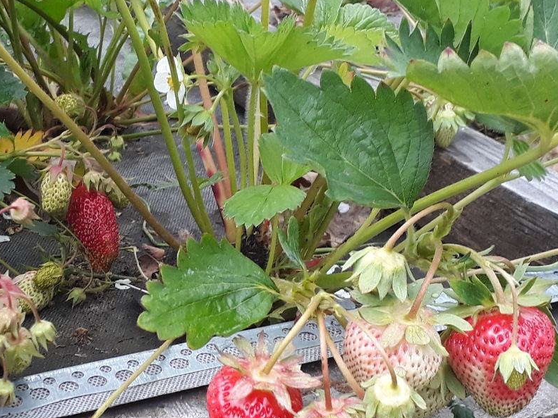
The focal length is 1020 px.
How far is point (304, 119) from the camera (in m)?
0.308
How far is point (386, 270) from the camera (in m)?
0.299
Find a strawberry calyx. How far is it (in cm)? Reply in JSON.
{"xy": [265, 371], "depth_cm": 30.7}
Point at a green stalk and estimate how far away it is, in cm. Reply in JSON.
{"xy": [156, 98], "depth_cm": 38.8}
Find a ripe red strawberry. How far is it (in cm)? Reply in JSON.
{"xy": [255, 400], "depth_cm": 30.5}
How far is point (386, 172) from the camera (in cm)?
31.4
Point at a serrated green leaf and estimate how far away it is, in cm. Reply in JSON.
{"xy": [516, 84], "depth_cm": 26.6}
